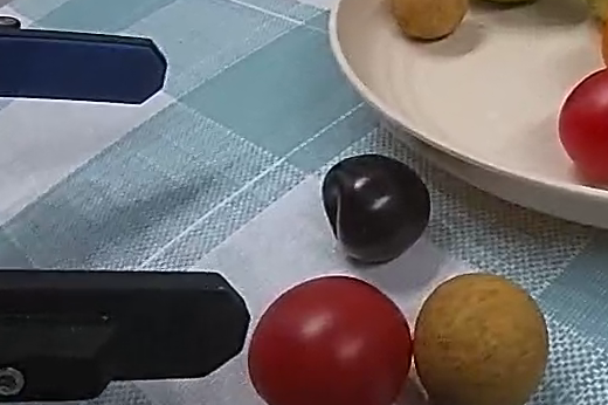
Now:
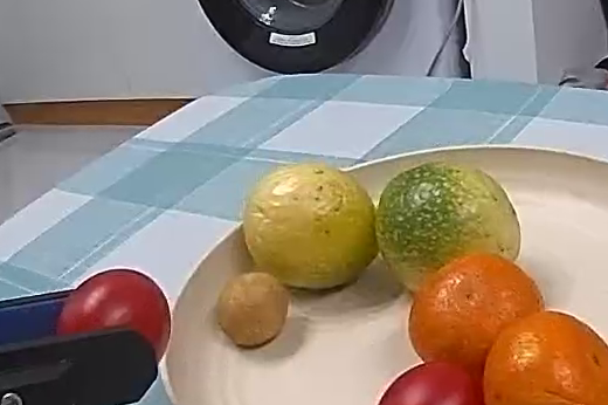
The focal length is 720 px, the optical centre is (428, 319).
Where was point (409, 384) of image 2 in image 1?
[603, 82]
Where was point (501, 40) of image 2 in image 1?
out of view
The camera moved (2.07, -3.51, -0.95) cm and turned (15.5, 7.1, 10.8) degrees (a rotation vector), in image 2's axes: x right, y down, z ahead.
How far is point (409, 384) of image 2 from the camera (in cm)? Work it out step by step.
Same point in image 1: (603, 82)
Lens distortion: too large to triangulate
Depth ≈ 19.5 cm
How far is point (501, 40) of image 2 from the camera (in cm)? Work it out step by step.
Same point in image 1: out of view, so can't triangulate
Depth ≈ 123.2 cm
